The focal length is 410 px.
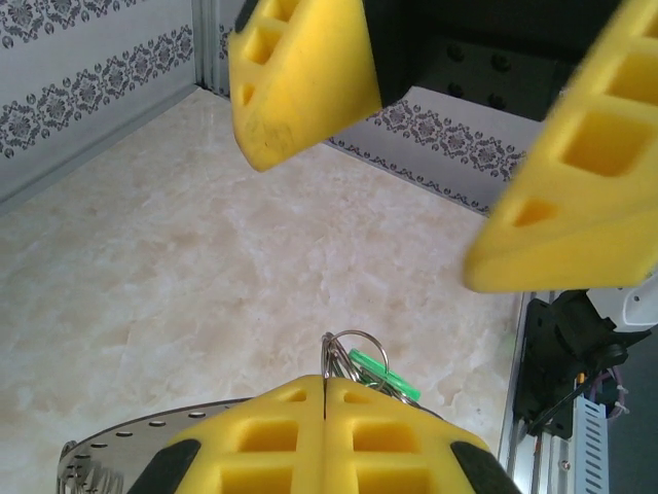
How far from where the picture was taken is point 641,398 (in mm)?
548

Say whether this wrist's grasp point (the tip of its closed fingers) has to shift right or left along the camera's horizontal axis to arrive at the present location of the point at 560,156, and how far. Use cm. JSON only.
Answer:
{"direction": "right", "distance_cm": 4.1}

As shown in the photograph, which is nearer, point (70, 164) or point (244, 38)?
point (244, 38)

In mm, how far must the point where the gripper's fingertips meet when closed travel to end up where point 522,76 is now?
112

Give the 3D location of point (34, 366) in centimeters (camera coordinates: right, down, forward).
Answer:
(-31.1, 12.6, 43.2)

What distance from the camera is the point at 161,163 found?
0.668 meters

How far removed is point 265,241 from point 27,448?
359 millimetres

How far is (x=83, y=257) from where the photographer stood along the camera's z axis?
1.729 ft

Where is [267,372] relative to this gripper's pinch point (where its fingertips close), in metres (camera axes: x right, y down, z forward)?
(-0.065, 0.109, 0.384)

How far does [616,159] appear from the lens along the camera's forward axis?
6.9 centimetres

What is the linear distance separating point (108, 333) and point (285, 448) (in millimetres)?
470

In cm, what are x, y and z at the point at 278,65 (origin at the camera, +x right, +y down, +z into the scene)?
(-1.2, -4.9, 10.7)

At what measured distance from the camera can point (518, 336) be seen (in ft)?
1.893

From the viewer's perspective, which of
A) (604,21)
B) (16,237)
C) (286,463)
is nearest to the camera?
(286,463)

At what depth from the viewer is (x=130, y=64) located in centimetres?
68.7

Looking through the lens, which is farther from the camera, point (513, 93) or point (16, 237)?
point (16, 237)

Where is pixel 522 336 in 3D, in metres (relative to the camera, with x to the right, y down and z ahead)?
(0.288, 0.123, 0.577)

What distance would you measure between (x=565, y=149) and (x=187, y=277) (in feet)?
1.707

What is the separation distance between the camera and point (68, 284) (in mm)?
500

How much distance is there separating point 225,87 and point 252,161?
0.870 metres

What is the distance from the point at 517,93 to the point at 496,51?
0.015 metres

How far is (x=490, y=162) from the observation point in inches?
29.06

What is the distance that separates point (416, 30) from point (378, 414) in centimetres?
12.6

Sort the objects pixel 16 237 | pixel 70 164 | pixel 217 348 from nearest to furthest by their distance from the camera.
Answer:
pixel 217 348 → pixel 16 237 → pixel 70 164

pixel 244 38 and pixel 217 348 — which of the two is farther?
pixel 217 348

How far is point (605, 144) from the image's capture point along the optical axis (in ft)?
0.227

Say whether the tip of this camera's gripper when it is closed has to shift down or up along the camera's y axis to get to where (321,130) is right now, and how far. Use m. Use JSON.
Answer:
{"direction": "up", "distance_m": 0.073}
